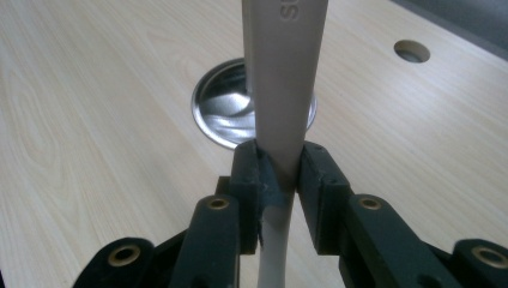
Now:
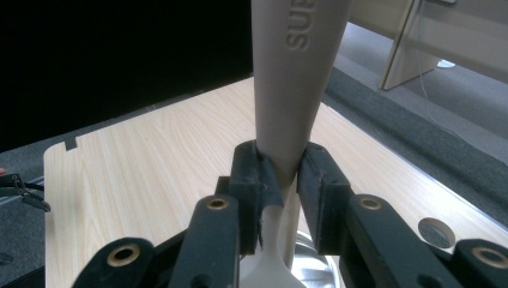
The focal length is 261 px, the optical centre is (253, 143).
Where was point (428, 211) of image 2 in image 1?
[403, 35]
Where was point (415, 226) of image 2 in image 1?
[391, 46]
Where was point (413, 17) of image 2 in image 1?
out of view
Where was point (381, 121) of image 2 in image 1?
hidden
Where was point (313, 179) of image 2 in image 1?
on the gripper
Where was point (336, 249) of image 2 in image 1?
on the gripper
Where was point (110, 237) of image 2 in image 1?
[41, 85]
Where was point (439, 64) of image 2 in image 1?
out of view
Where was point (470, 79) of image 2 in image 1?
out of view
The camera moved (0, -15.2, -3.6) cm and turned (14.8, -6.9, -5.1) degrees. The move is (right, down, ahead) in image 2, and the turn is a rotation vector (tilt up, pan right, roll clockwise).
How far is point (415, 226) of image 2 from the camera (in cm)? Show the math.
Match in image 1: (391, 46)
Lens distortion: small
Corrected for the turn = (391, 46) rotated by (-14.8, 6.9, 5.1) degrees = (430, 127)
Shift in y = 127 - 226 = -99 px
Pixels from centre = 127 - 143 = -16 px
Depth = (focal length * move down - pixels from centre * move ahead) / shift = (261 * (-15.2) - (-16) * (-3.6)) / (-99) = (-3967.2 - 57.6) / (-99) = -4024.8 / (-99) = 40.7 cm
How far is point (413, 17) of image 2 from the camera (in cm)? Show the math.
Match in image 1: out of view, so can't triangulate
Depth ~ 166.2 cm
